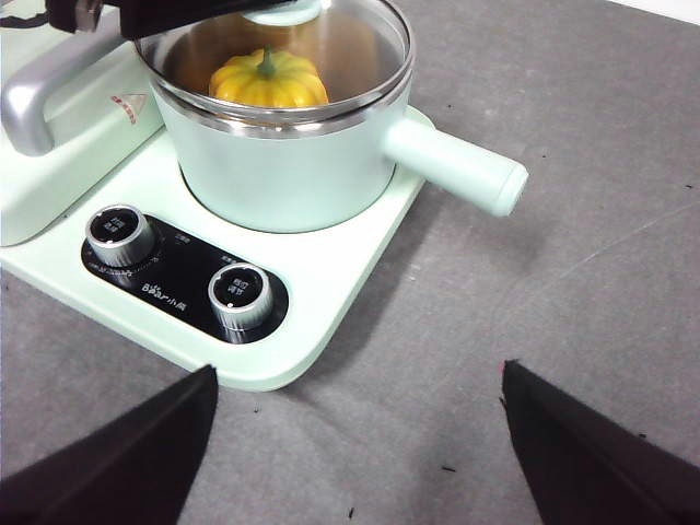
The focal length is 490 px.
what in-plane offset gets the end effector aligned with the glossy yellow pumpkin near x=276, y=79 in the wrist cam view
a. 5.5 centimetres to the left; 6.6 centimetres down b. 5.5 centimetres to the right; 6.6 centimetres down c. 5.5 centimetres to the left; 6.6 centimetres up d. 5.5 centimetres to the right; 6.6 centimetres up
c
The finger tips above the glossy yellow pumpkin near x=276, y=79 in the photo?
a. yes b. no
b
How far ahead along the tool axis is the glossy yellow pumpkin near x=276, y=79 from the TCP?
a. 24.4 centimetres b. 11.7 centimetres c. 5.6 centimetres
a
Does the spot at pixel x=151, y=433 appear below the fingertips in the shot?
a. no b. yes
b
